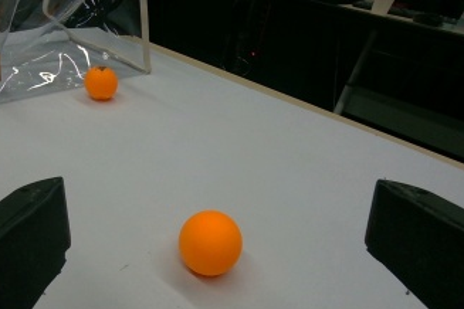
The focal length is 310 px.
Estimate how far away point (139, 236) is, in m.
0.22
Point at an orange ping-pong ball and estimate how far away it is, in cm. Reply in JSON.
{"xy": [209, 234], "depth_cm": 18.0}
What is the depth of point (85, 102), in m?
0.38
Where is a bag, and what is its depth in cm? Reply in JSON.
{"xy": [13, 64], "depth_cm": 43.9}
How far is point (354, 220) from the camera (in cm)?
26.8
